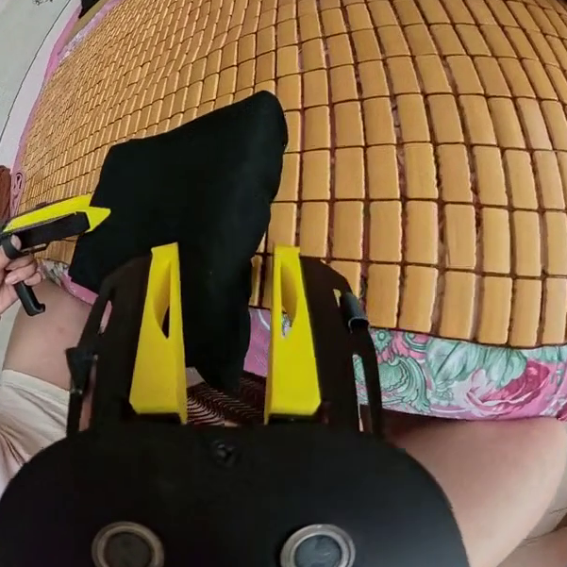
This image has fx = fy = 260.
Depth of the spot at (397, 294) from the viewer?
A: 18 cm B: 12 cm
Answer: A: 18 cm
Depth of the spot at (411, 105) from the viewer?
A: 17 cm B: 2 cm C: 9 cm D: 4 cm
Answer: A: 17 cm
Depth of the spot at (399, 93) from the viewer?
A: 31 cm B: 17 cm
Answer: B: 17 cm
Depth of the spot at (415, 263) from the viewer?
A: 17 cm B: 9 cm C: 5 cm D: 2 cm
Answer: A: 17 cm
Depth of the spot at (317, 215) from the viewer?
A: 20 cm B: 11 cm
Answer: A: 20 cm
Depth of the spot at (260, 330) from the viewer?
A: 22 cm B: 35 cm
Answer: A: 22 cm
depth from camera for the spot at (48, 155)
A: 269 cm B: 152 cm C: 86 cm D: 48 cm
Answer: D: 48 cm
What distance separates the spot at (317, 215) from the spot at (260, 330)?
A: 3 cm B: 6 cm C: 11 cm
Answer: C: 11 cm
